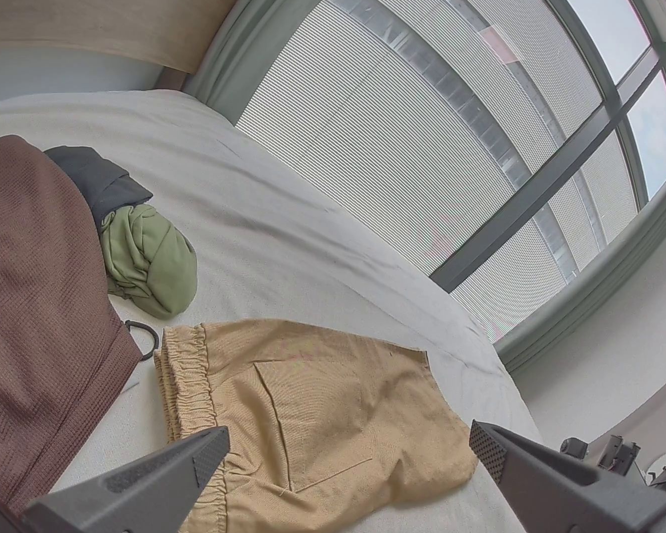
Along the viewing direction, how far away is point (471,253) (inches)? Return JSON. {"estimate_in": 54}
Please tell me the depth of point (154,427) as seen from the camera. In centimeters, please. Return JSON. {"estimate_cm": 15}
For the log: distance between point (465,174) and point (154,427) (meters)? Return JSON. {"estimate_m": 1.47}
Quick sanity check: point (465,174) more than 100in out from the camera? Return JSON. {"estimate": false}
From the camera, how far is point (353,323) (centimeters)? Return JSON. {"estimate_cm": 45}
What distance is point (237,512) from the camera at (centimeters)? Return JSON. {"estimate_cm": 11}
